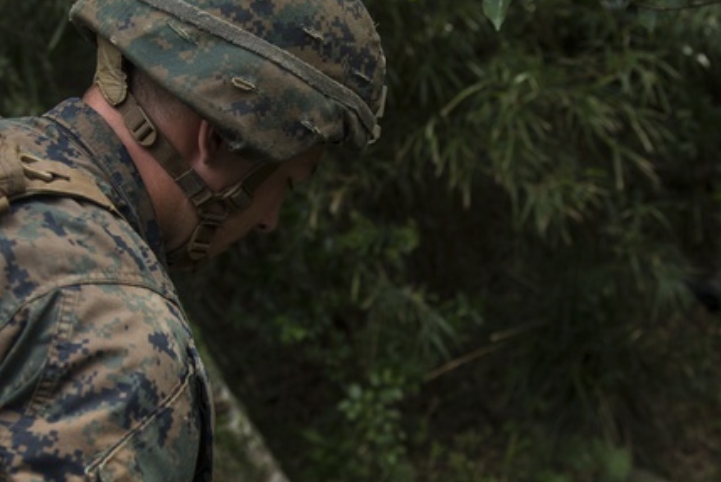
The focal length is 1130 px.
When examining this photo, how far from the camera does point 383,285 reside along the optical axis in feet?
15.7

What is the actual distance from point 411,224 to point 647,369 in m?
1.72

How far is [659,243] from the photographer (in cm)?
561

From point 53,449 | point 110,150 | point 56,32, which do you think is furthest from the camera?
point 56,32

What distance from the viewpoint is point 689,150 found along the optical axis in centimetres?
567

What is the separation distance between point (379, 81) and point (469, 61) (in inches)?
115

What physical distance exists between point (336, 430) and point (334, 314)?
0.53m

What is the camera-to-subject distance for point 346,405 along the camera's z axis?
4651mm

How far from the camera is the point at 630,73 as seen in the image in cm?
511

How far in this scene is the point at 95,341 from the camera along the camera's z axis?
128 centimetres

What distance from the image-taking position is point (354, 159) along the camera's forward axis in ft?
15.9

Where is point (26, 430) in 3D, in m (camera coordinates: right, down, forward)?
(-0.36, 0.20, 1.22)

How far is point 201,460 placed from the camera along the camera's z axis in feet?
4.93

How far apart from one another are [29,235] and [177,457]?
12.4 inches

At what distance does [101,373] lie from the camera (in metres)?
1.26

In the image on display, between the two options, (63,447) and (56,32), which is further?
(56,32)

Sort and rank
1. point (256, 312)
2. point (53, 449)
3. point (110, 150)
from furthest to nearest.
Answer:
point (256, 312) → point (110, 150) → point (53, 449)

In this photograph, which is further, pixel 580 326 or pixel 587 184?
pixel 580 326

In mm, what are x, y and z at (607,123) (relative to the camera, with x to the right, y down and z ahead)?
(1031, -483, 4741)

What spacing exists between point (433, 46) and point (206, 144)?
301 cm

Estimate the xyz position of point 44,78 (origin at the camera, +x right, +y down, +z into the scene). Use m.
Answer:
(-1.21, -0.61, 4.55)

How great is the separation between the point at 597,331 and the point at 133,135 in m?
4.17

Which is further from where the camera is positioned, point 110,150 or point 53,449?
point 110,150
